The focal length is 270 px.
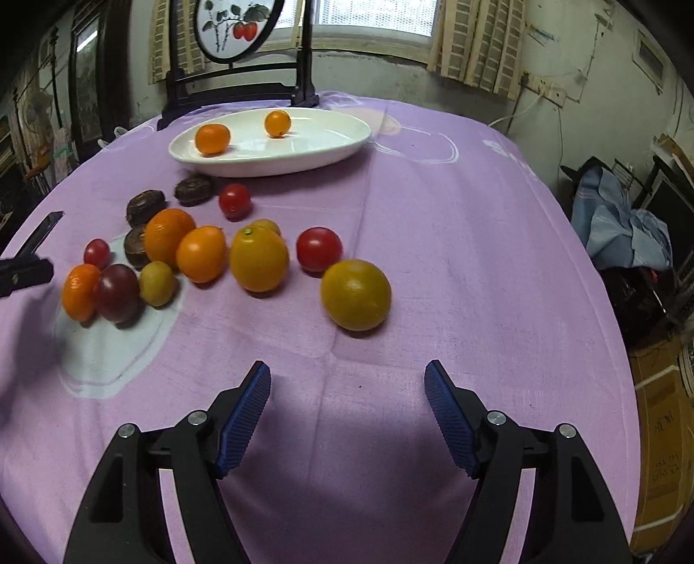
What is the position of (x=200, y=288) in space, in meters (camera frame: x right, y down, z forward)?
(-0.101, -0.005, 0.162)

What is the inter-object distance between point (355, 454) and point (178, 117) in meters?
0.749

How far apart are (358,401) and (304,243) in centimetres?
10.0

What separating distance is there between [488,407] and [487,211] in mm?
203

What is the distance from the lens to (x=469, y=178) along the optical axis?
28.3 centimetres

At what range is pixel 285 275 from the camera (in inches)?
6.88

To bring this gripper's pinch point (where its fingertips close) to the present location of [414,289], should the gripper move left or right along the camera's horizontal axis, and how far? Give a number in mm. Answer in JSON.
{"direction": "right", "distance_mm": 42}

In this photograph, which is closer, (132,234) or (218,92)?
(132,234)

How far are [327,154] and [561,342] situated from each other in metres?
0.254

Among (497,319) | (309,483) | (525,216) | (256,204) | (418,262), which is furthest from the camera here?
(525,216)

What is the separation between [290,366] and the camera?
0.136 m

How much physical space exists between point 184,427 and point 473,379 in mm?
140

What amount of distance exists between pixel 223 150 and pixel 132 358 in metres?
0.267

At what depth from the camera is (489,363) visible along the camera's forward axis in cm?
14.1

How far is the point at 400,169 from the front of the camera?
27.5cm

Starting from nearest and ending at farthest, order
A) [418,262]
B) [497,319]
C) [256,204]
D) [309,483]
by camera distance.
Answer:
[309,483]
[497,319]
[418,262]
[256,204]

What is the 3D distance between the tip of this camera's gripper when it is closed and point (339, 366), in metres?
0.011

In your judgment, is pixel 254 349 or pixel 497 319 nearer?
pixel 254 349

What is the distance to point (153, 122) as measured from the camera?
1.389ft

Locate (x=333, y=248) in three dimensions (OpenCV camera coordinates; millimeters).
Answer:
(-9, -30, 167)

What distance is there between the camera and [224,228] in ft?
0.663

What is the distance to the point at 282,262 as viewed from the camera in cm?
15.3

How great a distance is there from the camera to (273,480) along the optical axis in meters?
0.098

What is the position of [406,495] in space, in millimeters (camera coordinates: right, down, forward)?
(27, 93, 97)

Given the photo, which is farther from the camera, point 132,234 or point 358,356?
point 132,234

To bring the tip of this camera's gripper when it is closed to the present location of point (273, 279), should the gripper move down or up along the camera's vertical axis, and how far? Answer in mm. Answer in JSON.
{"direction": "up", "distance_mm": 46}

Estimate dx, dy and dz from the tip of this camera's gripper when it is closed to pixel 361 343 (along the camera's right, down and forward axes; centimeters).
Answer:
(0.6, -1.0, 1.8)
